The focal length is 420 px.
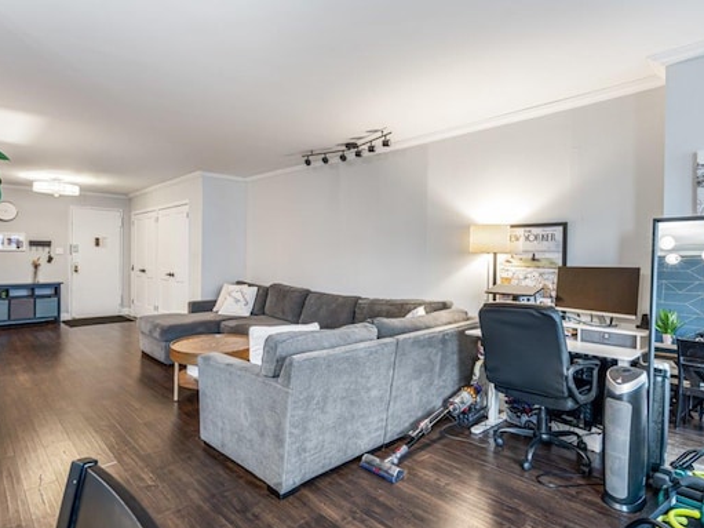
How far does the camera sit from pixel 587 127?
3.44 m

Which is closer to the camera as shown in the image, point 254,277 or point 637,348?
point 637,348

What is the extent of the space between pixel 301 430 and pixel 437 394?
4.63 ft

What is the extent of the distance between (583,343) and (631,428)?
2.38 ft

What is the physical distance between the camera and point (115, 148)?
4.78 m

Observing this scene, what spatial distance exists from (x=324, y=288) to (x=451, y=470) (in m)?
3.15

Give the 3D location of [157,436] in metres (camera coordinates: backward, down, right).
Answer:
(-2.95, 1.23, -1.39)

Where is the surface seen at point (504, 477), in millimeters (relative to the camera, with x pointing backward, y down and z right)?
(-2630, 1283, 909)

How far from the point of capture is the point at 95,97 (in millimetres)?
3245

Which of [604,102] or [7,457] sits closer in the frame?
[7,457]

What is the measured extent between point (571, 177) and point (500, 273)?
3.17 ft

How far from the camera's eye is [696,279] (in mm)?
2669

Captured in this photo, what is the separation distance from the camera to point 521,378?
9.03 feet

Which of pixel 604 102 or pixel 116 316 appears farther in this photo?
pixel 116 316

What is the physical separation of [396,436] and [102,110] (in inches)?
141

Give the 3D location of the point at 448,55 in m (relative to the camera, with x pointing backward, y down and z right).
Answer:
(-2.71, -1.31, 0.60)

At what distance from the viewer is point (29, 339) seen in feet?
18.9

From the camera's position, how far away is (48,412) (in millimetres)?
3246

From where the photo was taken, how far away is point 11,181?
676 centimetres

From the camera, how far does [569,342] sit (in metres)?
3.04

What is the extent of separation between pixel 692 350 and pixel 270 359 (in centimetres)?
250

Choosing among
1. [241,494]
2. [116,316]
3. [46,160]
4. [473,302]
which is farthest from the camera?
[116,316]

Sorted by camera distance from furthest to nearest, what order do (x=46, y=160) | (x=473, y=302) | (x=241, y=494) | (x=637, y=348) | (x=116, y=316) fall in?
1. (x=116, y=316)
2. (x=46, y=160)
3. (x=473, y=302)
4. (x=637, y=348)
5. (x=241, y=494)
